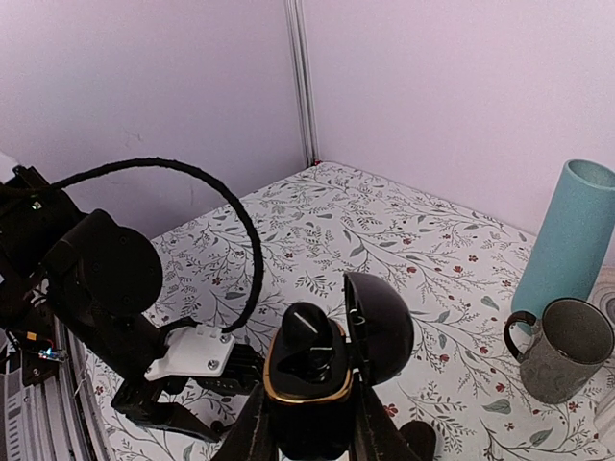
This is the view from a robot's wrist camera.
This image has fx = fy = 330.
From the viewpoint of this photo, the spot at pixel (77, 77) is 48.1 centimetres away.
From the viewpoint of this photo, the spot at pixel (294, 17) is 71.7 centimetres away.
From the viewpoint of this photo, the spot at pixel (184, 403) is 32.5 centimetres away.
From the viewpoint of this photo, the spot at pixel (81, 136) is 53.2 centimetres away.
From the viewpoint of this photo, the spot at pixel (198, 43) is 61.7 centimetres away.
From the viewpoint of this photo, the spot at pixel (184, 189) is 73.4 centimetres away.
